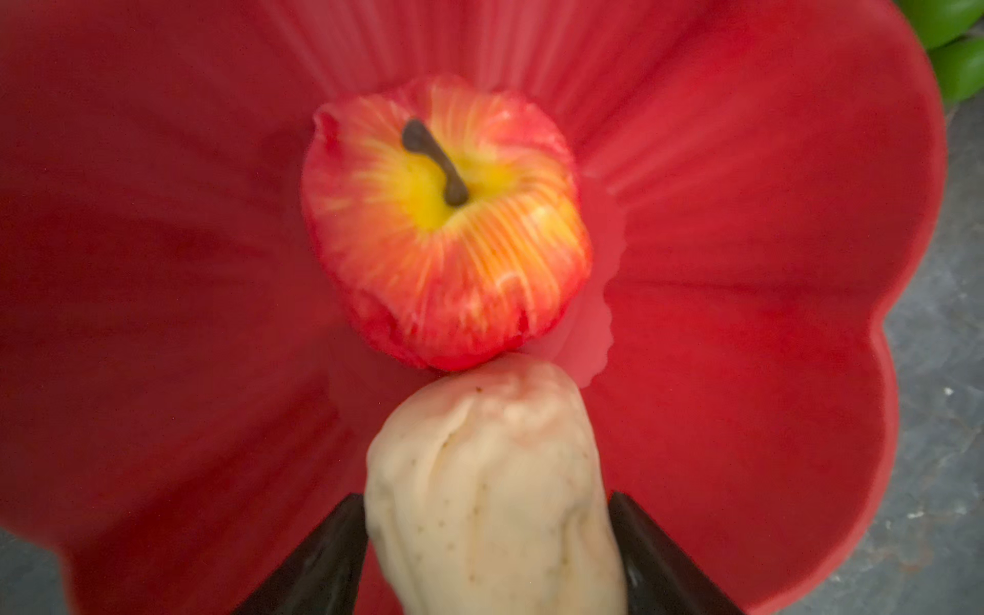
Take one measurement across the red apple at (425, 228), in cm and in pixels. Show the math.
Actual size ≈ 5.4 cm
Opposite edges: (319, 258), (577, 187)
Size in the image = √((577 − 319)² + (258 − 187)²) = 268 px
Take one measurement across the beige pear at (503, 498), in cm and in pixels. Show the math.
Actual size ≈ 5.3 cm
Opposite edges: (367, 527), (602, 477)
Size in the image = √((602 − 367)² + (527 − 477)²) = 240 px
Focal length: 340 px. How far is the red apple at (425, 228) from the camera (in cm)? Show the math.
Depth = focal length × actual size ÷ size in the image = 340 × 5.4 ÷ 268 = 6.9 cm
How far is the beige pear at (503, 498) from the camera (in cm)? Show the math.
Depth = focal length × actual size ÷ size in the image = 340 × 5.3 ÷ 240 = 7.5 cm
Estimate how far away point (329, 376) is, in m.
0.131
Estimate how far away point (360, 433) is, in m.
0.132
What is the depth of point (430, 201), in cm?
6.7
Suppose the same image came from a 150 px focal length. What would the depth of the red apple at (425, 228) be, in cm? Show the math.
Depth = focal length × actual size ÷ size in the image = 150 × 5.4 ÷ 268 = 3.0 cm
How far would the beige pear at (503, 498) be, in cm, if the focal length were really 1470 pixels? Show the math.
Depth = focal length × actual size ÷ size in the image = 1470 × 5.3 ÷ 240 = 32.5 cm
